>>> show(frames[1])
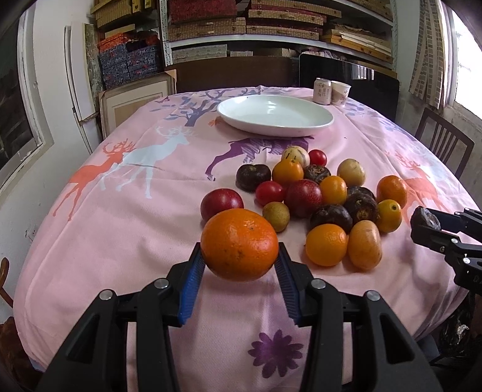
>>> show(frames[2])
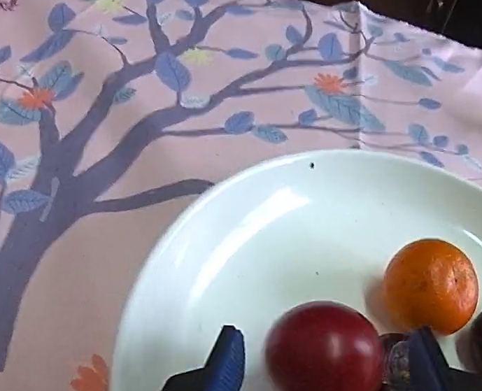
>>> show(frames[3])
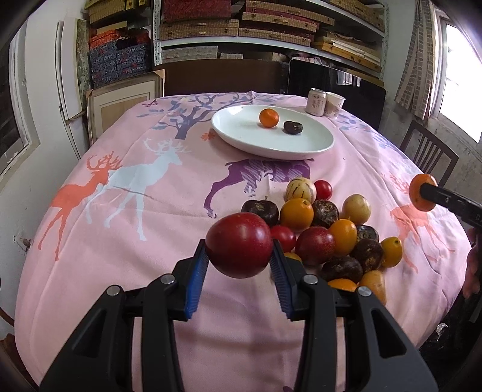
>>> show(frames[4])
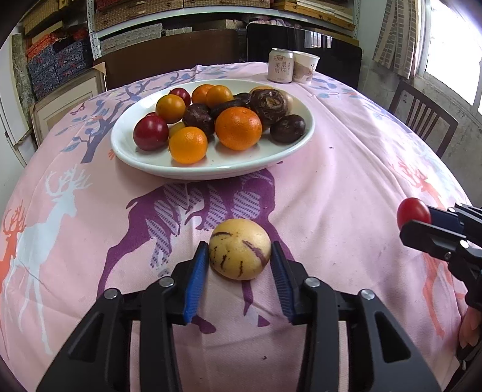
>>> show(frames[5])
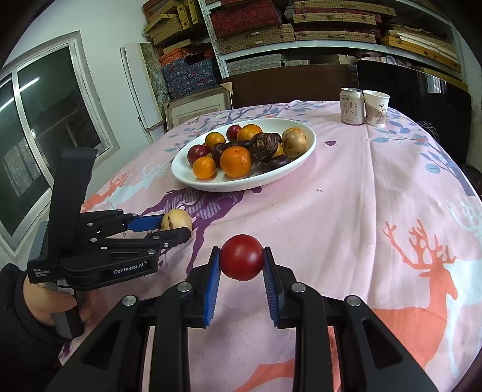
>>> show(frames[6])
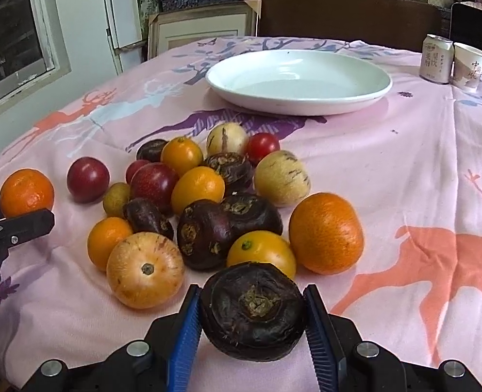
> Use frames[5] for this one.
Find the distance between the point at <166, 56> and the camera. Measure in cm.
114.4 cm.
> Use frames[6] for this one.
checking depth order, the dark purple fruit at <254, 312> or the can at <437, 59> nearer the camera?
The dark purple fruit.
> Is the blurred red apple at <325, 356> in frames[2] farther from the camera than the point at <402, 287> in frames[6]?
No.
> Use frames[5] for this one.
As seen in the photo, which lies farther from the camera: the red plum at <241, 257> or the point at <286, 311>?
The red plum at <241, 257>.
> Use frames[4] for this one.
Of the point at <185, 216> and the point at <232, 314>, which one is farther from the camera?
The point at <185, 216>.
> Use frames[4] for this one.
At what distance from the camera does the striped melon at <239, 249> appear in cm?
10.2 cm.
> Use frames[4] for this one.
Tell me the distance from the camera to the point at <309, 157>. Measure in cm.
20.7 cm.
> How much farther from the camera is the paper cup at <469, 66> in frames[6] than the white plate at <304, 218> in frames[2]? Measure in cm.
18.1 cm.
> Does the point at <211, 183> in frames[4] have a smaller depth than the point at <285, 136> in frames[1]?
Yes.
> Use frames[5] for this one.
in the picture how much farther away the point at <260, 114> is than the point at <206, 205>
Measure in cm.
28.1 cm.
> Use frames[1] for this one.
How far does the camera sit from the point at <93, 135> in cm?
111.6 cm.
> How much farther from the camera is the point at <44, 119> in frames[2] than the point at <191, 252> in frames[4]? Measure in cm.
12.3 cm.
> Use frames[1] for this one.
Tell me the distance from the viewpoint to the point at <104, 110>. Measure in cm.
108.4 cm.
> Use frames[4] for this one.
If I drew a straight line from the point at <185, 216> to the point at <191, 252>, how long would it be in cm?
3.3 cm.
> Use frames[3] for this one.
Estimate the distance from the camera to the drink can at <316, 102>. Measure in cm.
51.0 cm.
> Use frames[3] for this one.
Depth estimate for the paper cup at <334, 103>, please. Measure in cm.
50.3 cm.
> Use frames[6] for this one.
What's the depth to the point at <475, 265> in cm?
15.1 cm.
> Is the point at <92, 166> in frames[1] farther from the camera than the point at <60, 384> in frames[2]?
Yes.
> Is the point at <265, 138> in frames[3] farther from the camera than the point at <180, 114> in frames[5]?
No.
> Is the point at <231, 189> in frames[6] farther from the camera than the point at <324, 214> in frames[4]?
Yes.
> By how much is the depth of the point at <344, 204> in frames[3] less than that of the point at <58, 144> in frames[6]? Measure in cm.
13.8 cm.
